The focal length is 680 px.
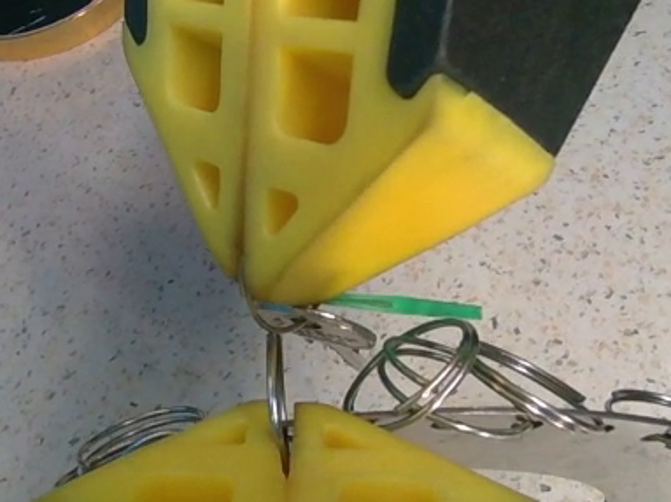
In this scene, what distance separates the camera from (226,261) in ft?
0.29

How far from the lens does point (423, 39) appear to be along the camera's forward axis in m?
0.06

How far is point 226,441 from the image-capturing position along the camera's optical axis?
0.08 meters

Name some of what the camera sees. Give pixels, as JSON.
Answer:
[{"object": "green key", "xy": [407, 306]}]

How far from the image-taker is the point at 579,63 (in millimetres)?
85

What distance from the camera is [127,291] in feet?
1.07

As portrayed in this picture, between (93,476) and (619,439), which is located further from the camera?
(619,439)

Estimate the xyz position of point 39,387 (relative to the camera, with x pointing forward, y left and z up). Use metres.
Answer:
(0.308, 0.136, -0.063)

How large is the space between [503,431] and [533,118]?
1.99 inches

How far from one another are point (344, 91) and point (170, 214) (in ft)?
0.91

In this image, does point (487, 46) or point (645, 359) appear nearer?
point (487, 46)

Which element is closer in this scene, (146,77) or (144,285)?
(146,77)

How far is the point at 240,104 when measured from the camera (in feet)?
0.26

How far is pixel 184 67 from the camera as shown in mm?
87

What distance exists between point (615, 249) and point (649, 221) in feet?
0.07

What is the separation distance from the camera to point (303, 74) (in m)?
0.08

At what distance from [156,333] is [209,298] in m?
0.03

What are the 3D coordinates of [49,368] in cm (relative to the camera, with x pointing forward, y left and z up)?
(31.3, 13.3, -5.5)
